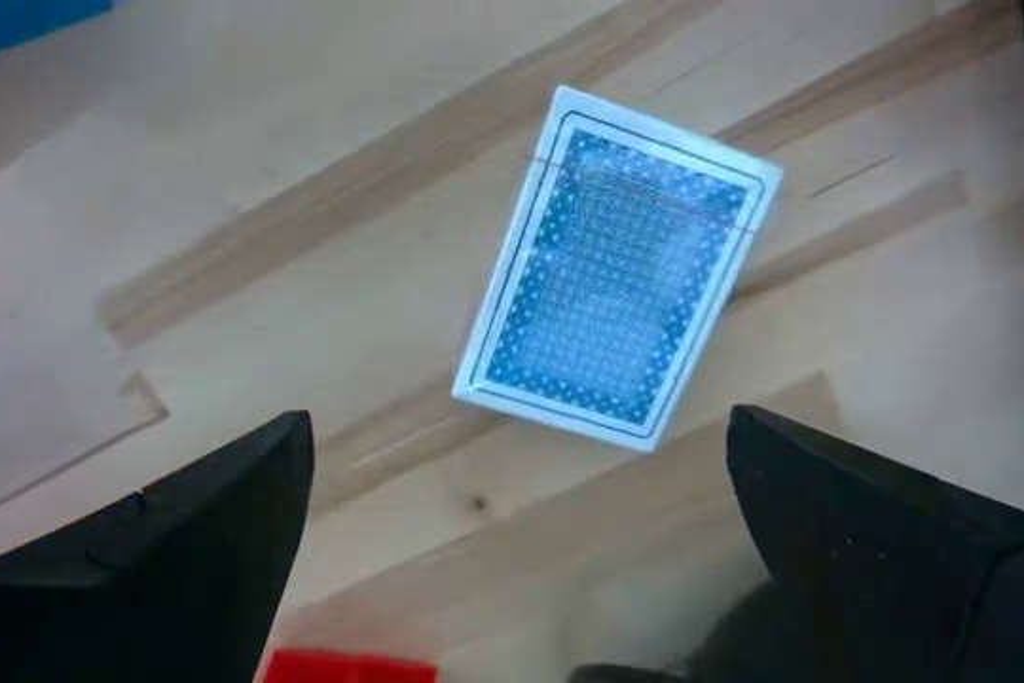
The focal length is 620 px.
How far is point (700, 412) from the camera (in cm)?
20.6
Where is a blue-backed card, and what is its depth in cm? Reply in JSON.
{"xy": [645, 198], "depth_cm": 16.9}
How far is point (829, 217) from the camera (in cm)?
18.5
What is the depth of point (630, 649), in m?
0.238
